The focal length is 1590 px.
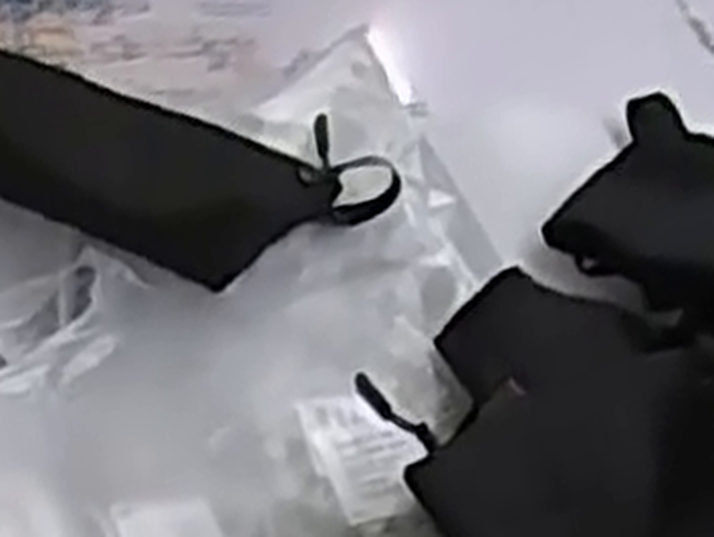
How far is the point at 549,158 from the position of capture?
0.90 meters

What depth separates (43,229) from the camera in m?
0.70

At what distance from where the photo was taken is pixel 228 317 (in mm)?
677

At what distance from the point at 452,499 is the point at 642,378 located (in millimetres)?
126

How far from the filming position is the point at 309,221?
733 millimetres

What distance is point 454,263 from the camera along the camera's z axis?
710 mm

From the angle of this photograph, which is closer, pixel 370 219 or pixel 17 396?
pixel 17 396

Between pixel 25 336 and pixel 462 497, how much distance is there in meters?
0.21

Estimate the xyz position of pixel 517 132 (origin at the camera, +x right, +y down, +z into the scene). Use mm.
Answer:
(90, -77, 917)

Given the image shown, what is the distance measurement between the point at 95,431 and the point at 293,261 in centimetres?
14.6

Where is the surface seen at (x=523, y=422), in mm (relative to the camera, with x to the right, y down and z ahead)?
(57, 53, 566)

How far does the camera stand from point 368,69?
0.84 meters

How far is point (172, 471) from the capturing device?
604mm

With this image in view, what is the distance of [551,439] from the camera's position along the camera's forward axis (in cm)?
56.1

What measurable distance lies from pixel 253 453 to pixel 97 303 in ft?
0.34

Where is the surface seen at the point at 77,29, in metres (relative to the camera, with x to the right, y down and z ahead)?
(-0.172, -0.148, 0.971)

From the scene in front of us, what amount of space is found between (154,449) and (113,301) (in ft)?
0.29

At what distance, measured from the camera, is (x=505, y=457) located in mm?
559

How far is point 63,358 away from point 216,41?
1.327 feet
